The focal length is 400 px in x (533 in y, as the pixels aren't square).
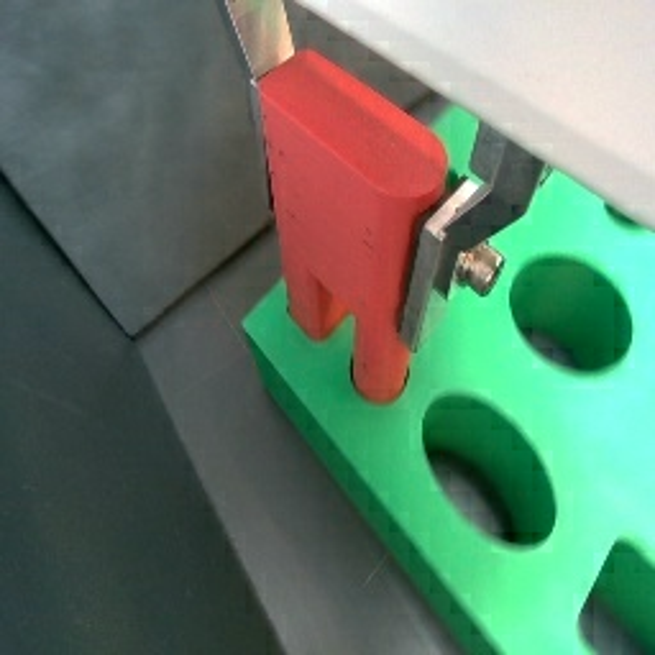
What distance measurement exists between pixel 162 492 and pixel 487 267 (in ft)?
0.509

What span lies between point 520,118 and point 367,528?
0.169m

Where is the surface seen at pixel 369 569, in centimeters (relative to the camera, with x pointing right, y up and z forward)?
(2.4, -8.7, 19.3)

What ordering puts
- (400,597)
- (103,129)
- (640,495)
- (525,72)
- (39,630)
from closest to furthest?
(525,72) < (39,630) < (640,495) < (400,597) < (103,129)

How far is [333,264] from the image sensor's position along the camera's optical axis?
0.494 ft

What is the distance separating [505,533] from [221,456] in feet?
0.496

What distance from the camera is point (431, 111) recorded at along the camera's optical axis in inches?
13.28

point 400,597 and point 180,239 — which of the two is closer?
point 400,597

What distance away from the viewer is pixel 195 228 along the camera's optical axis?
0.272 meters

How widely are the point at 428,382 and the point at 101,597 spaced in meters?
0.134

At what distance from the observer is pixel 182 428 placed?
0.775ft

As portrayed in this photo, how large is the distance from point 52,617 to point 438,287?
0.411 ft

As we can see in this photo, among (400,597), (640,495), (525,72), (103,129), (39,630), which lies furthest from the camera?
(103,129)

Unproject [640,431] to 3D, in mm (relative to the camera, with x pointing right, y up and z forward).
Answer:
(128, -30, 158)

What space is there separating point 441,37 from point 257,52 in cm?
8.8

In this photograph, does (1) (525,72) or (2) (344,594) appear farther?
(2) (344,594)

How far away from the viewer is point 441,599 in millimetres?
160

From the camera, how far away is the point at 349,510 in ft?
0.674

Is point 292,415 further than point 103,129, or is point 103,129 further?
point 103,129

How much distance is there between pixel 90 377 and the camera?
0.622 feet

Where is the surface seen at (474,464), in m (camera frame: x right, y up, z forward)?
(0.079, -0.052, 0.205)

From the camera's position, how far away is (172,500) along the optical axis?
0.612 feet

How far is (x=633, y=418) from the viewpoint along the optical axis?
0.526 ft
